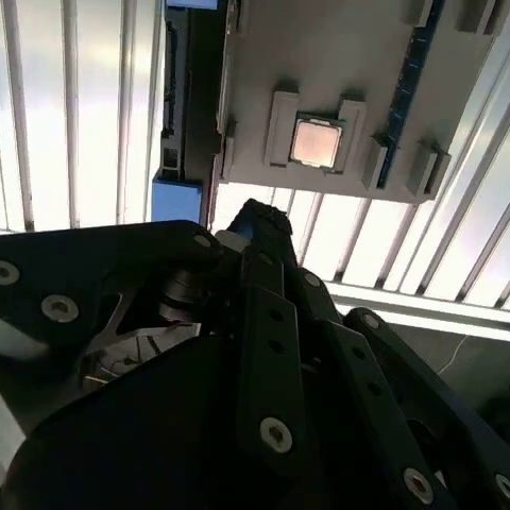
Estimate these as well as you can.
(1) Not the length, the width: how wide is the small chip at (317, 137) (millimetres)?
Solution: Roughly 32 mm
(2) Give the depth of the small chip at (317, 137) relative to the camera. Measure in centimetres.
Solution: Roughly 30.2 cm
